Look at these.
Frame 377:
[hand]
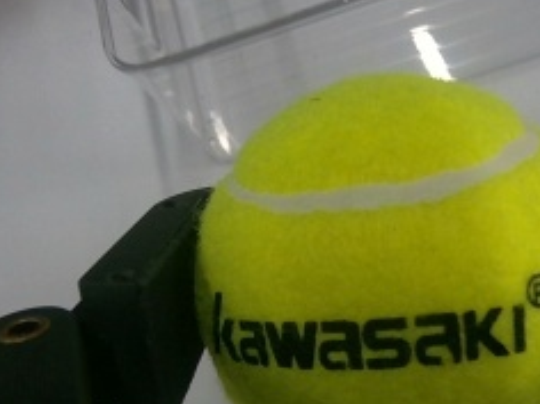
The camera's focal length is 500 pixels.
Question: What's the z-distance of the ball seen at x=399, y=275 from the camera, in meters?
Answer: 0.062 m

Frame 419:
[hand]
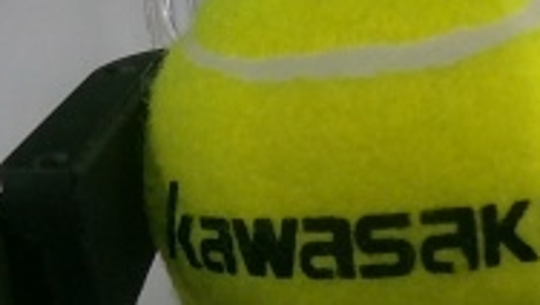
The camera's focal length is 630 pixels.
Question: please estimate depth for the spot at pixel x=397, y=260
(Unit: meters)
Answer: 0.064 m

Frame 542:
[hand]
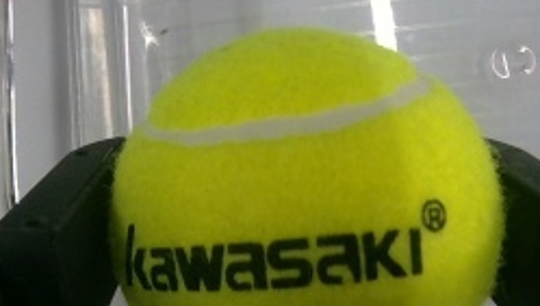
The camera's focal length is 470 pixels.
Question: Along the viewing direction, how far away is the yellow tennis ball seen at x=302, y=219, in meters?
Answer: 0.065 m

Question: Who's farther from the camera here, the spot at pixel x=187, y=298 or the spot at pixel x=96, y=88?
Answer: the spot at pixel x=96, y=88

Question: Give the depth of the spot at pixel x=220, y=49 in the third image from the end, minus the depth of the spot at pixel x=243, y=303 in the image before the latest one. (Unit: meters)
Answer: 0.077 m

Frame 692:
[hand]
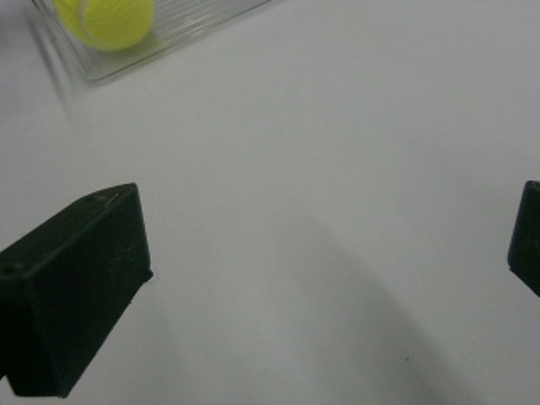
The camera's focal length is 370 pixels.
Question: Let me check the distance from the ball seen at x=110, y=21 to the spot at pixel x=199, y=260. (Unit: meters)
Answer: 0.191 m

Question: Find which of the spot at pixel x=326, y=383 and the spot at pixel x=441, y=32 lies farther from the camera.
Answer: the spot at pixel x=441, y=32

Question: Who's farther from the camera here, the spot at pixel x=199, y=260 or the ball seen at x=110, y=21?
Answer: the ball seen at x=110, y=21

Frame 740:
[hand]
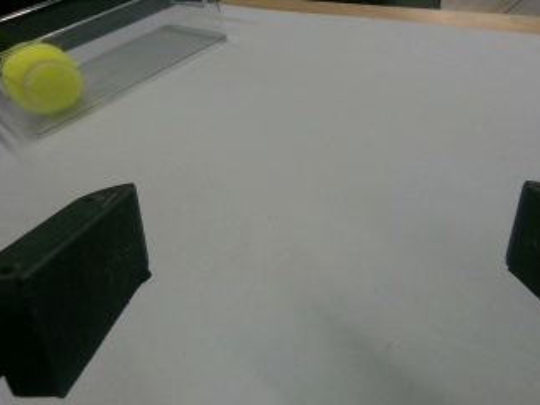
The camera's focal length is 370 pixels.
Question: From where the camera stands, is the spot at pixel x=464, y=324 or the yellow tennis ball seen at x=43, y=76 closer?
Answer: the spot at pixel x=464, y=324

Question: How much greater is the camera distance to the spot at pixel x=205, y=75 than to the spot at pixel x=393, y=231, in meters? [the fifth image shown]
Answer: 0.213 m

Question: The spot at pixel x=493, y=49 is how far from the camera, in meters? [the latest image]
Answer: 0.317 m

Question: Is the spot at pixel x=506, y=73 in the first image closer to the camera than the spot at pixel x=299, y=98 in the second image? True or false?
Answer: false

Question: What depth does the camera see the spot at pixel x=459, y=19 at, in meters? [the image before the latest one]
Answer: 0.253 m

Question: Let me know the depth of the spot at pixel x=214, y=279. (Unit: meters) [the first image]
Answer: 0.079 m

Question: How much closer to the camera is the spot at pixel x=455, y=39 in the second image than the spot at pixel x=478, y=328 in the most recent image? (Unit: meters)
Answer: 0.084 m

